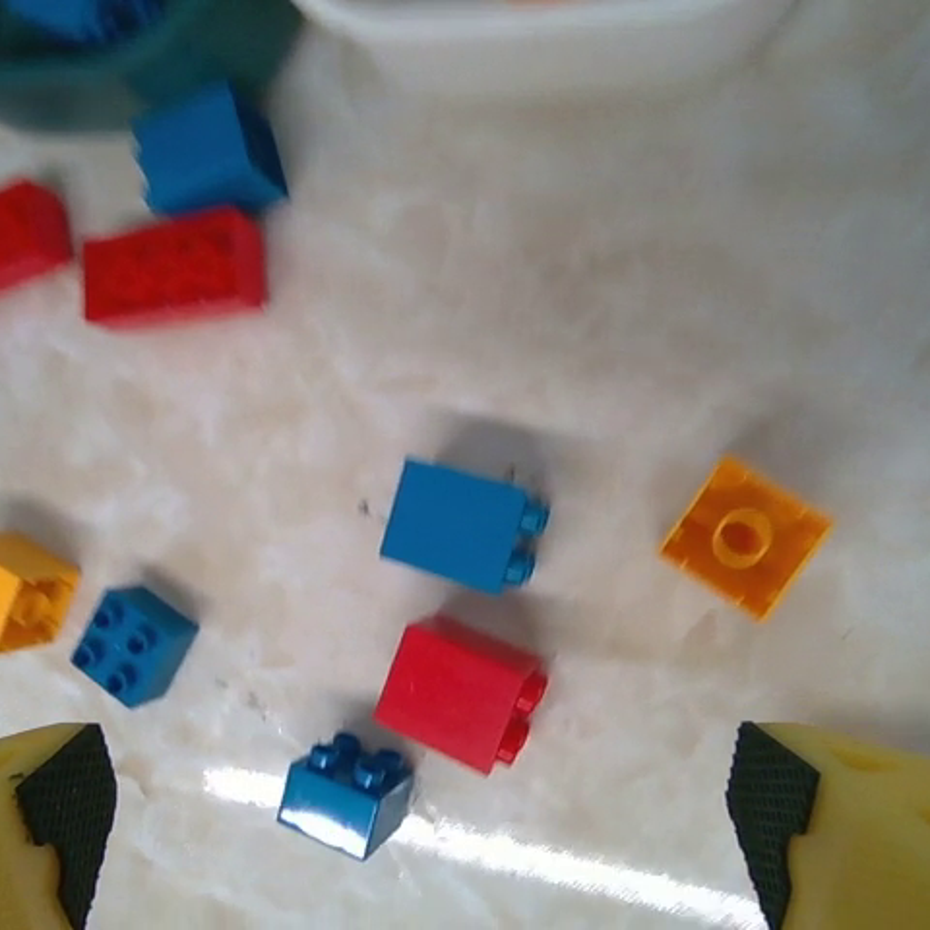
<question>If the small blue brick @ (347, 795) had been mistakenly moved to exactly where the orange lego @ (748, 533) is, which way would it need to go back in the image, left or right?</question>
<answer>left</answer>
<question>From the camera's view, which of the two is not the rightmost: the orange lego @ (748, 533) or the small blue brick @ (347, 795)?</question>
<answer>the small blue brick</answer>
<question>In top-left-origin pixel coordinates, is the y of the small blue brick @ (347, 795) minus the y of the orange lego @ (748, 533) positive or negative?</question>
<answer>positive</answer>
